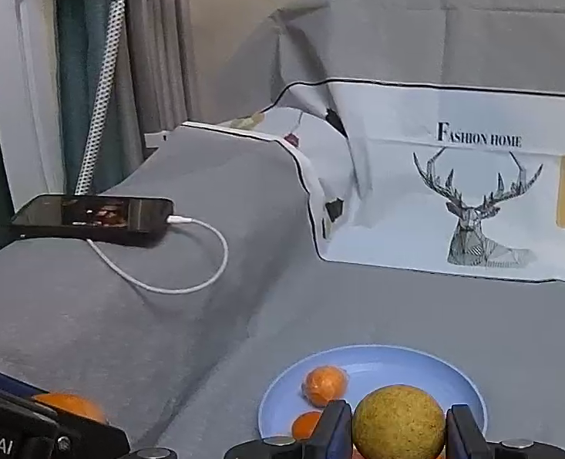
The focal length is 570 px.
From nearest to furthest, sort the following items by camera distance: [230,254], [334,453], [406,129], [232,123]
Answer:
[334,453] → [230,254] → [406,129] → [232,123]

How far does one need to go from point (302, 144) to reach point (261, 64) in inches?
10.46

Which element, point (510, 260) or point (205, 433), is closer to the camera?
point (205, 433)

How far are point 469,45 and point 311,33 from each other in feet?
0.84

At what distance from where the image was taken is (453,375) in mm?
512

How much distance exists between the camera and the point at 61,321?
445mm

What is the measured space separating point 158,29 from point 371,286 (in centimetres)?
76.3

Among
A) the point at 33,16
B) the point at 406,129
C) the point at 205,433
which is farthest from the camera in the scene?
the point at 33,16

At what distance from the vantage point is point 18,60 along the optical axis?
1169mm

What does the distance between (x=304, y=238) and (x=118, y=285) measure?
330 mm

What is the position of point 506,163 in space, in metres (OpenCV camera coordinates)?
(0.325, -0.102, 0.803)

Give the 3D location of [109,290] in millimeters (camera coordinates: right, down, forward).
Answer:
(-153, 50, 487)

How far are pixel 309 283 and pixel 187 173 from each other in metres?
0.22

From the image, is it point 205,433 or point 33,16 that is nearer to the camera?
point 205,433

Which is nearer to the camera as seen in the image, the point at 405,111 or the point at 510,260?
the point at 510,260

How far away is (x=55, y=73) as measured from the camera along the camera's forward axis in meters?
1.15

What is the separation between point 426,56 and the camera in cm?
84.1

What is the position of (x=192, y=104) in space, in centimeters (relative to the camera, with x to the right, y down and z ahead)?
(-21.6, -28.9, 131.7)

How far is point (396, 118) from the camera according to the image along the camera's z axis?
855mm

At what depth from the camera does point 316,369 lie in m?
0.53

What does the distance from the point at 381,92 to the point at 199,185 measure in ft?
1.19

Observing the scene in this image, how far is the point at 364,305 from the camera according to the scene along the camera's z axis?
0.69 m

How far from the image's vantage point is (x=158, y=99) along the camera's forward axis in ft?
3.62
